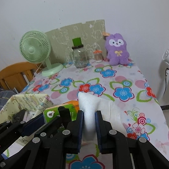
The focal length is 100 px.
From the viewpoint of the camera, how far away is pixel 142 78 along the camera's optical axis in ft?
1.318

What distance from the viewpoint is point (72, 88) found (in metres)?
0.444

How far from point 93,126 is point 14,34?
996mm

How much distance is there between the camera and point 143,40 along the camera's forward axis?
0.553 meters

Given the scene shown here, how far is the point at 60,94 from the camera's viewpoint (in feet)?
1.385

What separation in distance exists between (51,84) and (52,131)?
0.443 m

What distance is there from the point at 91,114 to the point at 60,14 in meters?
0.707

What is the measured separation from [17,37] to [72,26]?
53.3cm

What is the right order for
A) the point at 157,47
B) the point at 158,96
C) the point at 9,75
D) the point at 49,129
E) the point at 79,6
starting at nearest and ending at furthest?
the point at 49,129 → the point at 79,6 → the point at 157,47 → the point at 158,96 → the point at 9,75

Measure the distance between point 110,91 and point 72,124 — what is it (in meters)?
0.304

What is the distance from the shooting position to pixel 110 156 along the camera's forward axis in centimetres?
17.7

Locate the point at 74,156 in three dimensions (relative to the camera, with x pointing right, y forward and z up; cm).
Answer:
(-2.8, 19.4, -18.1)

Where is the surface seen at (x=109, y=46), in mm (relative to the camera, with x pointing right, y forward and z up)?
(151, 546, 230)

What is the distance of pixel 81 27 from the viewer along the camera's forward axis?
0.589m

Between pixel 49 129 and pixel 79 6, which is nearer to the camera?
pixel 49 129

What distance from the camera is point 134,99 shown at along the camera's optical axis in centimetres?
31.0

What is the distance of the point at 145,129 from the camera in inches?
8.12

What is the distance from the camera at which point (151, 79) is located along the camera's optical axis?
0.716 meters

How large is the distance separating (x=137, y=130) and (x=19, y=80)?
111.5 cm

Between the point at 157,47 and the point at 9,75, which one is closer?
the point at 157,47

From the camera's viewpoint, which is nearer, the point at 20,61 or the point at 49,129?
the point at 49,129

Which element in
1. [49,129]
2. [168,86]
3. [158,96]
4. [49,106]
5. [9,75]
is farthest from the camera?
[9,75]

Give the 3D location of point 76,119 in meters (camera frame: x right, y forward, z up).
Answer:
(-0.008, 0.100, -0.037)
